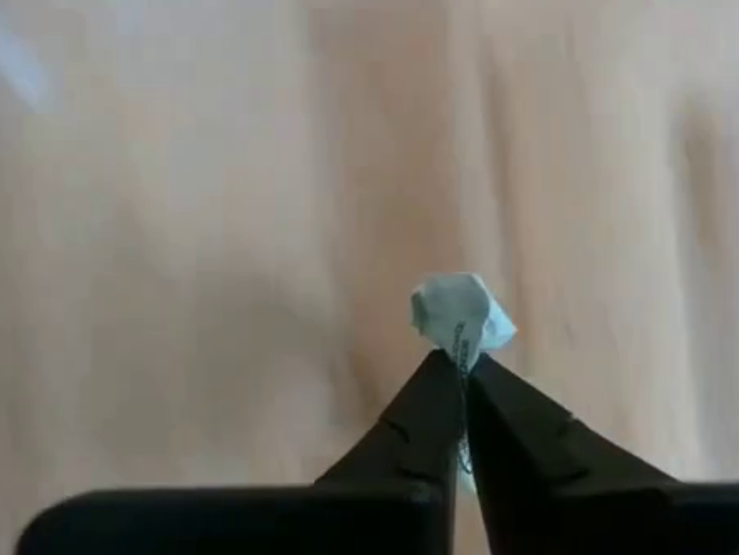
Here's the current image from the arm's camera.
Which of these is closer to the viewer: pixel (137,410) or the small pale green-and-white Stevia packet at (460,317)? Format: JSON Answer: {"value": "small pale green-and-white Stevia packet at (460,317)"}
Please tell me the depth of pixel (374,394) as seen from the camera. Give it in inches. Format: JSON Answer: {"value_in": 5.2}
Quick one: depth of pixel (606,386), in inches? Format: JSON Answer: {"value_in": 5.1}
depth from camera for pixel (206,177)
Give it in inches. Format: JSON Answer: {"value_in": 5.2}
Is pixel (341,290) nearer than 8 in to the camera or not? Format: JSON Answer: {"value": true}
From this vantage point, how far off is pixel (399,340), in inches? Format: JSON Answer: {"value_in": 5.2}
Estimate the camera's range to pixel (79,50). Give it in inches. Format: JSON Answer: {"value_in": 5.2}
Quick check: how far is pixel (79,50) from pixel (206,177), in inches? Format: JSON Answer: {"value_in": 1.6}
